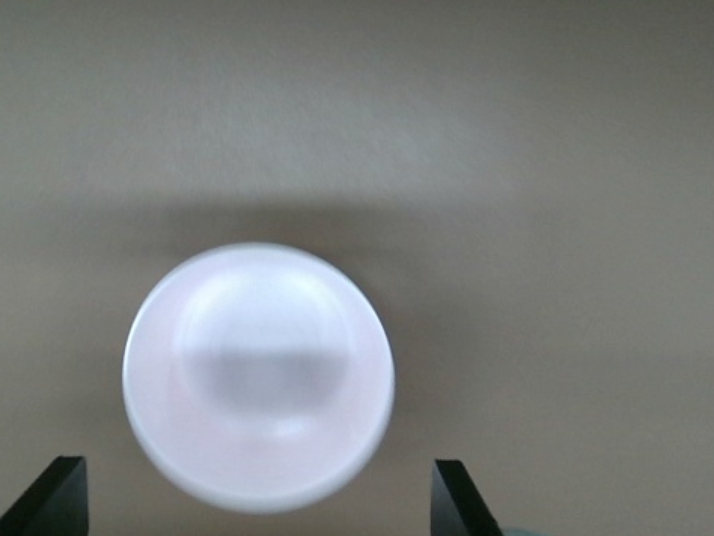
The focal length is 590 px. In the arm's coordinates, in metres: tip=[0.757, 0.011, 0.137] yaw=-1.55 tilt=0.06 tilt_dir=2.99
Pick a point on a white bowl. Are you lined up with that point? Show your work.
White bowl: pixel (258, 371)
Going straight down, the gripper lands at: (281, 333)
Error right in the image ≈ -0.012 m
Error up in the image ≈ -0.021 m
Image right, in the arm's axes = (cos(yaw), sin(yaw)) = (cos(-1.55), sin(-1.55)) = (0.021, -1.000)
Image up, in the arm's axes = (-sin(yaw), cos(yaw)) = (1.000, 0.021)
Move = error right × image right + error up × image up = -0.012 × (0.021, -1.000) + (-0.021) × (1.000, 0.021) = (-0.021, 0.012) m
Target = tip + move = (0.757, 0.011) + (-0.021, 0.012) = (0.736, 0.023) m
Distance to move = √((-0.021)² + 0.012²) = 0.024 m
Lined up (within 0.02 m)? 0.024 ≥ 0.02, so no
